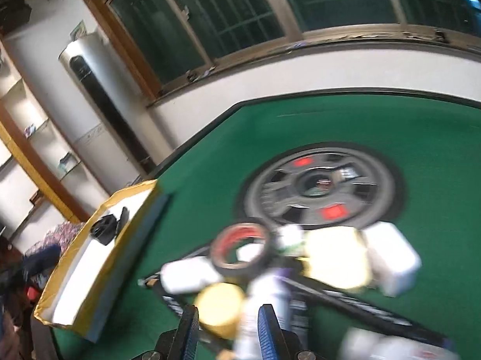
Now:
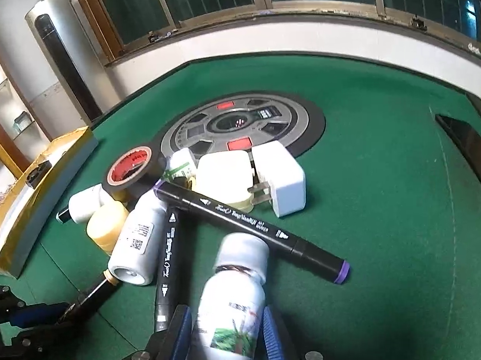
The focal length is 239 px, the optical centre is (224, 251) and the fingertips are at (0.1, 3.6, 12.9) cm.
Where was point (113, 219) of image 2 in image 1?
[235, 308]
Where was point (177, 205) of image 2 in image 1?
[300, 292]
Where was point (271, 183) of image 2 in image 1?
[390, 268]
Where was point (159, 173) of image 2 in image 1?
[269, 253]
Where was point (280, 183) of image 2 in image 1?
[398, 269]
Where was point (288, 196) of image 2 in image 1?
[404, 280]
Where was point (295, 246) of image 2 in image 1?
[416, 331]
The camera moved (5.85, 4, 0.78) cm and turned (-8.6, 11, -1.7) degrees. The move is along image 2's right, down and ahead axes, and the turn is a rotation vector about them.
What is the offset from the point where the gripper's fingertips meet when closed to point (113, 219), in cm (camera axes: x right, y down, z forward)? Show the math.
In image 1: (235, 308)
Lens distortion: too large to triangulate
Depth ≈ 17.4 cm
Right of the camera ≈ -8.7 cm
Down from the camera ≈ -2.5 cm
From the fingertips = (right, down, depth) - fingertips = (-8.7, -2.5, 17.4) - (0.1, 3.6, 12.9) = (-8.8, -6.1, 4.5) cm
Between the fingers? no
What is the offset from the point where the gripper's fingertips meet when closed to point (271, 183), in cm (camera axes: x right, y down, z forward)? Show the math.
In image 1: (390, 268)
Lens distortion: too large to triangulate
Depth ≈ 15.9 cm
Right of the camera ≈ 3.3 cm
Down from the camera ≈ -4.7 cm
From the fingertips = (right, down, depth) - fingertips = (3.3, -4.7, 15.9) - (0.1, 3.6, 12.9) = (3.2, -8.3, 3.0) cm
Between the fingers? no
